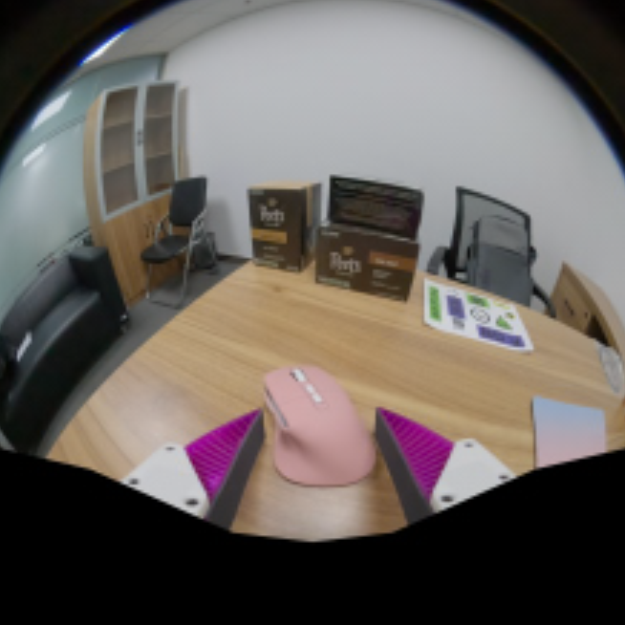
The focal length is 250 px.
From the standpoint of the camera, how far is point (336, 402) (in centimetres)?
19.1

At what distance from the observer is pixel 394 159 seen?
1.229m

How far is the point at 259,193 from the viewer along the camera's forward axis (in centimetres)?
36.6

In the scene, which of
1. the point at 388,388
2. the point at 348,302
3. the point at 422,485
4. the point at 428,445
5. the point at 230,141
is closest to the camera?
the point at 422,485

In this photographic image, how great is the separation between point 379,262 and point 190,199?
1.804 metres

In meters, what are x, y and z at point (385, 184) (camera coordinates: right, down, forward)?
(0.097, -0.170, 0.293)

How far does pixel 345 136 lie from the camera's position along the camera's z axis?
1.256 m

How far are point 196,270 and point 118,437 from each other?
2108mm

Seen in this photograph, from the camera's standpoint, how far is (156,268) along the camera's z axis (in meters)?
1.783

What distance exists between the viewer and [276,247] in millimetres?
416

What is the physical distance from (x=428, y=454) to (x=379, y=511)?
0.102m

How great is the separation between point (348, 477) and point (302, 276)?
32.5 cm

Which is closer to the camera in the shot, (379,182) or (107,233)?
(379,182)

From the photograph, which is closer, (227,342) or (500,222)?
(227,342)

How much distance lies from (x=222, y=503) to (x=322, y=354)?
0.720 ft

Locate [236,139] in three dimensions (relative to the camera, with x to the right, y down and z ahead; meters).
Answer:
(-0.579, -1.324, 1.506)

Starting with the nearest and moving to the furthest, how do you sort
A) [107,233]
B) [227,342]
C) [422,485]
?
1. [422,485]
2. [227,342]
3. [107,233]

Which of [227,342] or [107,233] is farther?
[107,233]

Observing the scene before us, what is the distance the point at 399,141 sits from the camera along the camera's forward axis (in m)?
1.149

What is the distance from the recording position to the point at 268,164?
155.7cm

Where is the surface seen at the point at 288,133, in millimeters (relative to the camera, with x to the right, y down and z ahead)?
(-165, -1209, 1367)

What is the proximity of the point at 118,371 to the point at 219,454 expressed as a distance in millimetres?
249

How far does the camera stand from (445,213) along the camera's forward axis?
1279 millimetres
